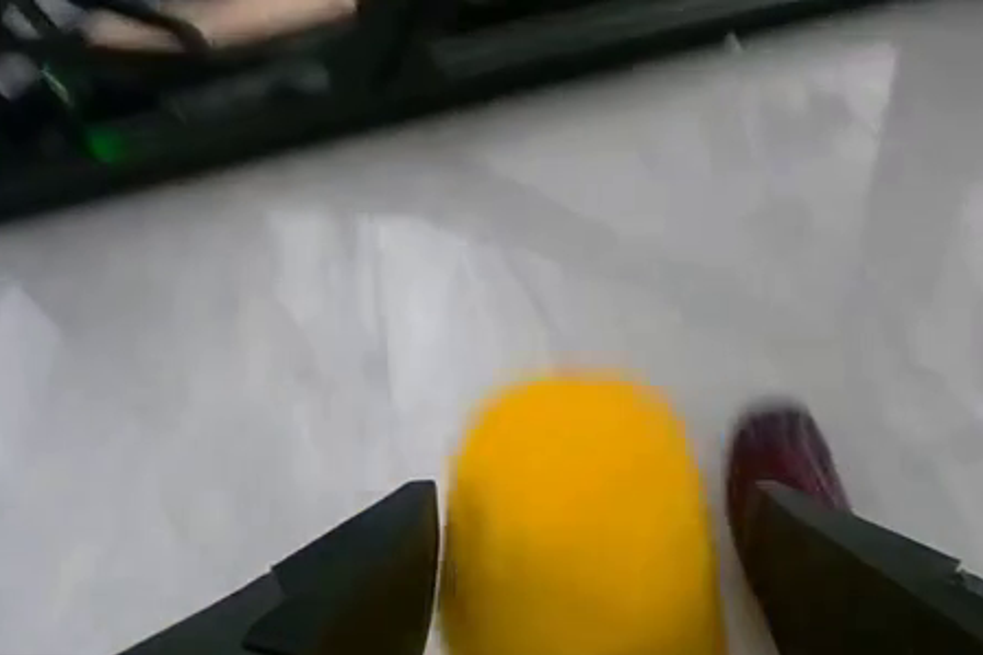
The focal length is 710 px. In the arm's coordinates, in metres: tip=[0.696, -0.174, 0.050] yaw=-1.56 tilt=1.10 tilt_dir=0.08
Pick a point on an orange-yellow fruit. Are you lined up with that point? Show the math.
Orange-yellow fruit: at (583, 575)
Spot straight below the gripper: (599, 525)
Error right in the image: about -0.003 m
Error up in the image: about -0.014 m
Image right, in the arm's axes = (cos(yaw), sin(yaw)) = (cos(-1.56), sin(-1.56)) = (0.011, -1.000)
Image up, in the arm's axes = (-sin(yaw), cos(yaw)) = (1.000, 0.011)
Move = error right * image right + error up * image up = -0.003 * (0.011, -1.000) + (-0.014) * (1.000, 0.011) = (-0.014, 0.003) m
Target = tip + move = (0.696, -0.174) + (-0.014, 0.003) = (0.682, -0.171) m
Length of the move = sqrt((-0.014)^2 + 0.003^2) = 0.014 m
Lined up (within 0.02 m)? 0.014 < 0.02, so yes
